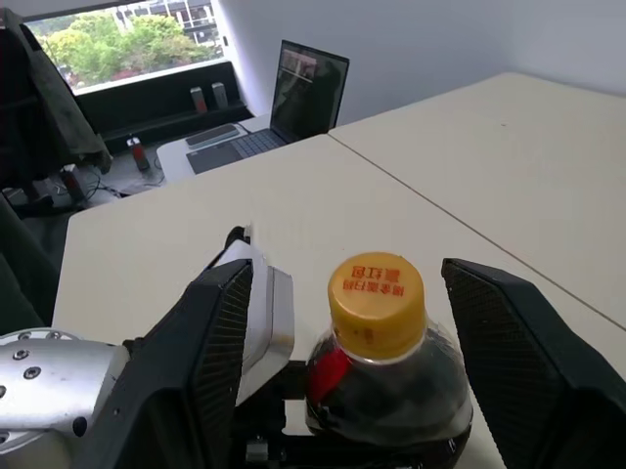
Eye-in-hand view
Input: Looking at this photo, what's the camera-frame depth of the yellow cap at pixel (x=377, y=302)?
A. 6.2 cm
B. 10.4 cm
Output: B
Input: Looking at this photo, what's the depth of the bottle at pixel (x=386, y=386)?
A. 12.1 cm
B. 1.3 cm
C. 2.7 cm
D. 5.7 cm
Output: A
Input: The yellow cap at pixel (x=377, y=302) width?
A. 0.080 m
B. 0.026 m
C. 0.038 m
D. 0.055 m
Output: B
